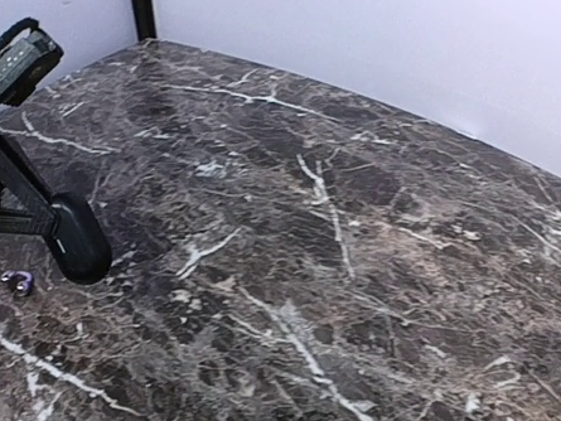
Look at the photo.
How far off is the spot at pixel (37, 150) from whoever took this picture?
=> 47cm, roughly.
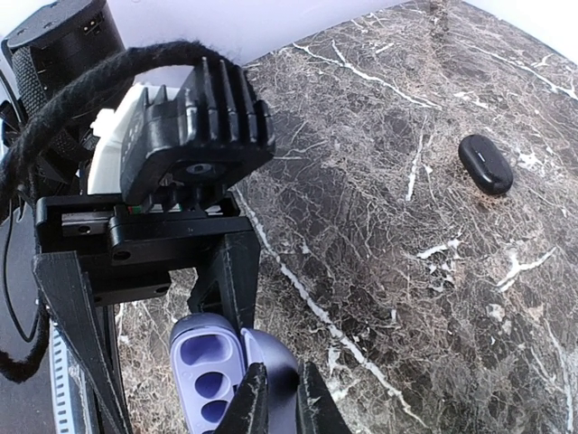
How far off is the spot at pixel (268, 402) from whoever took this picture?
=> 7cm, roughly.
